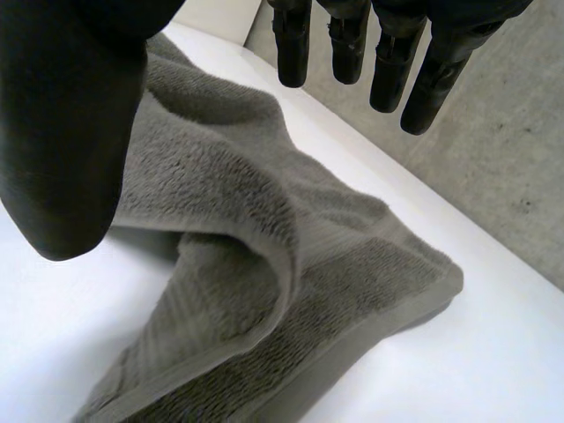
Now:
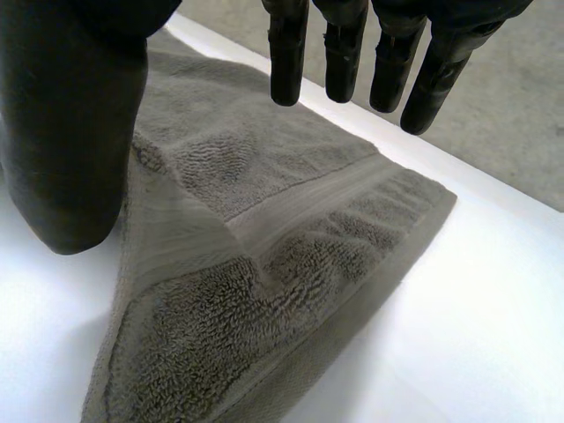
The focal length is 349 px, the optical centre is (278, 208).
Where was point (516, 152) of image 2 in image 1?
out of view
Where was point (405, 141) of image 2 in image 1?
[491, 251]
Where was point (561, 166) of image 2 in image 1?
out of view
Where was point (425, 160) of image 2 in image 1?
[513, 280]
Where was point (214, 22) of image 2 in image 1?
[309, 85]
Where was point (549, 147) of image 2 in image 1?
out of view
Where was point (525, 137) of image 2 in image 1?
out of view
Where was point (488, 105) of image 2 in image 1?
out of view
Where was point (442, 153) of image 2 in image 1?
[531, 272]
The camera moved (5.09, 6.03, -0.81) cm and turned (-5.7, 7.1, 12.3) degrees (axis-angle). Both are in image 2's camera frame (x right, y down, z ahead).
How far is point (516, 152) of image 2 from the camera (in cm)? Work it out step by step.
In image 1: out of view, so can't triangulate
Depth ≈ 56.6 cm
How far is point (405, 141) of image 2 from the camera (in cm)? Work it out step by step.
In image 1: (491, 251)
Lens distortion: small
Without the rotation = (491, 251) rotated by (5.7, -7.1, -12.3) degrees = (436, 176)
Shift in y = 176 − 141 = 35 px
Pixels from centre = 176 − 208 = -32 px
Depth = (focal length × move down − pixels from centre × move ahead) ÷ shift = (349 × 6.03 − (-32) × (-0.81)) ÷ 35 = (2104.47 − 25.92) ÷ 35 = 2078.55 ÷ 35 = 59.4 cm
